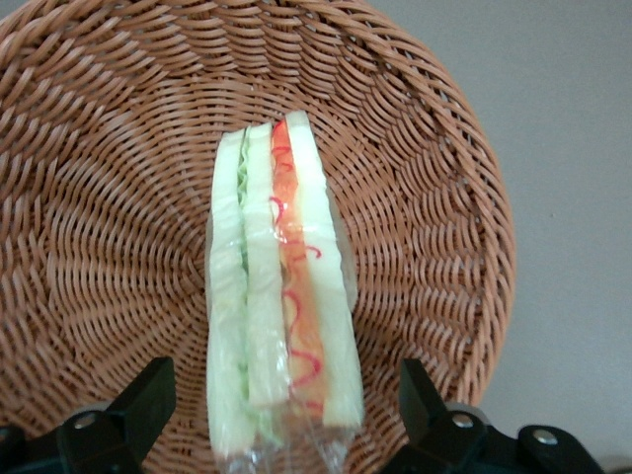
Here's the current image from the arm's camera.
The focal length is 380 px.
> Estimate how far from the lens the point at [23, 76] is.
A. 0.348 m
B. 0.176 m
B. 0.176 m
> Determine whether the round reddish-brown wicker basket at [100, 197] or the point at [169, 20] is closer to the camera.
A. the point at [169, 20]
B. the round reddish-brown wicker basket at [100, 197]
A. the point at [169, 20]
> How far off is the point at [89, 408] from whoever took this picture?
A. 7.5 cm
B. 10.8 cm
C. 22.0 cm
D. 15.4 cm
C. 22.0 cm
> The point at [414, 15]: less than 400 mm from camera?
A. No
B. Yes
B. Yes
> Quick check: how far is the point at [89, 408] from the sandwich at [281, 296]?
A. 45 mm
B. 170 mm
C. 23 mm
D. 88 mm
B. 170 mm
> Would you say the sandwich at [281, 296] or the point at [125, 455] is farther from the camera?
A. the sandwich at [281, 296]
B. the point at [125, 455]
A. the sandwich at [281, 296]
